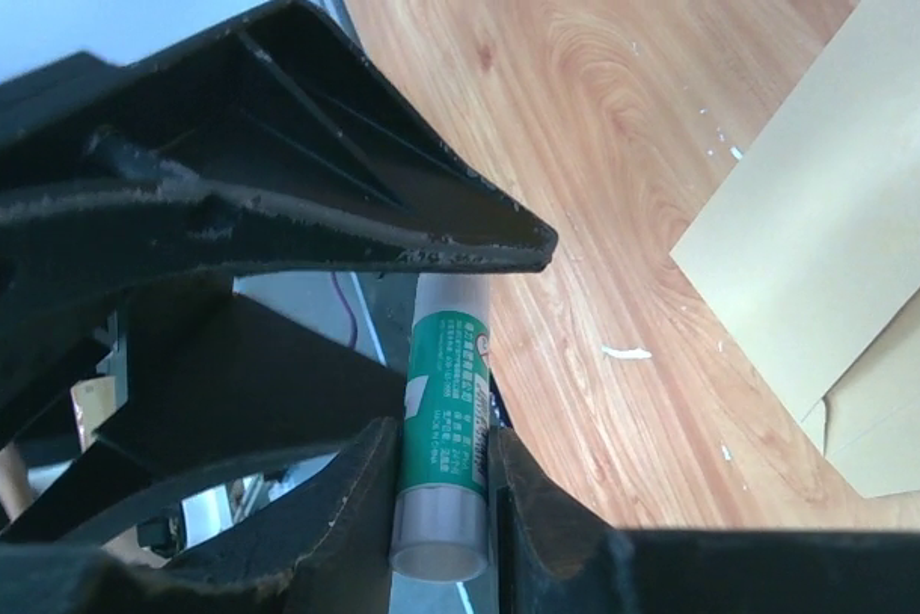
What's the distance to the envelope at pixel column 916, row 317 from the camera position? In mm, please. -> 210 millimeters
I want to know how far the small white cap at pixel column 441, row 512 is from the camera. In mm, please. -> 118 millimeters
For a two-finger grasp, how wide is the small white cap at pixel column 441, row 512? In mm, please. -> 17 millimeters
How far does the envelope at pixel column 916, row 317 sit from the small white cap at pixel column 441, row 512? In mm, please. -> 182 millimeters
